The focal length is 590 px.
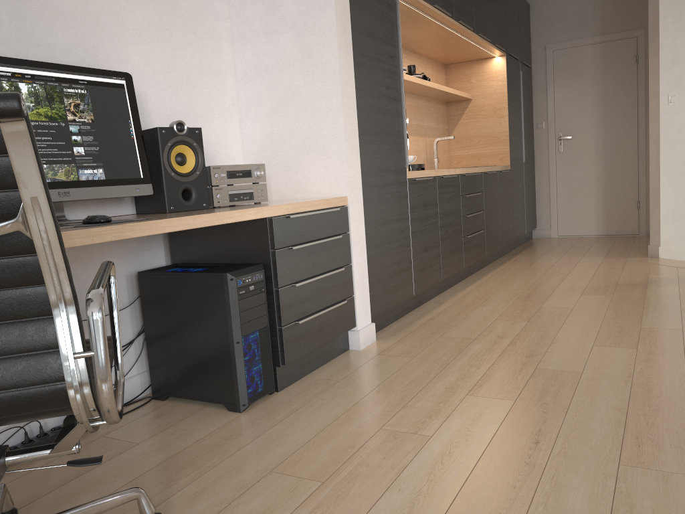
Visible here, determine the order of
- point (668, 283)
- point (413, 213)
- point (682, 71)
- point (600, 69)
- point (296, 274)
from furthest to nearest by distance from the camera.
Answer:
point (600, 69), point (682, 71), point (668, 283), point (413, 213), point (296, 274)

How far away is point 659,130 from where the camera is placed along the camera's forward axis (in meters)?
4.76

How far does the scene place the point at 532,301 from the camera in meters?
3.66

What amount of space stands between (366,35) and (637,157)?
444 cm

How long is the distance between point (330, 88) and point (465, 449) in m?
1.74

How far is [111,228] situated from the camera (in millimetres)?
1620

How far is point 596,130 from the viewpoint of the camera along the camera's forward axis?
6.42 metres

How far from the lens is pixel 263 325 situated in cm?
228

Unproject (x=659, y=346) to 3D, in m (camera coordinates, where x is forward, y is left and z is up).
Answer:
(2.61, -1.40, -0.39)

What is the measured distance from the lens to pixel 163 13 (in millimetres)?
2588

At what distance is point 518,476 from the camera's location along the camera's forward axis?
1.60 m

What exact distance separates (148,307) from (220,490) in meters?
0.93

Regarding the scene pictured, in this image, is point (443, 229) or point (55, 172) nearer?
point (55, 172)

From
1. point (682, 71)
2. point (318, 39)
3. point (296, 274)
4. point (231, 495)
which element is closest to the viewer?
point (231, 495)

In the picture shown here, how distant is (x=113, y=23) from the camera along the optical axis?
2.35 metres

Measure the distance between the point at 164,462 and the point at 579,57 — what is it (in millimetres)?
6177

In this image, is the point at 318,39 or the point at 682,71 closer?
the point at 318,39

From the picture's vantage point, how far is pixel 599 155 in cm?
644

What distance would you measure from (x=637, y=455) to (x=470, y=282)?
109 inches

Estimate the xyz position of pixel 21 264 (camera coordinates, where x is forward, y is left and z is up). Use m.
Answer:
(1.01, 0.55, -0.01)

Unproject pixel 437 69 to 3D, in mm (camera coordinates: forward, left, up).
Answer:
(5664, -910, 1785)

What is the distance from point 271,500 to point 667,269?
385cm

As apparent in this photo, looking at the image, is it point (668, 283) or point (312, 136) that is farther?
point (668, 283)
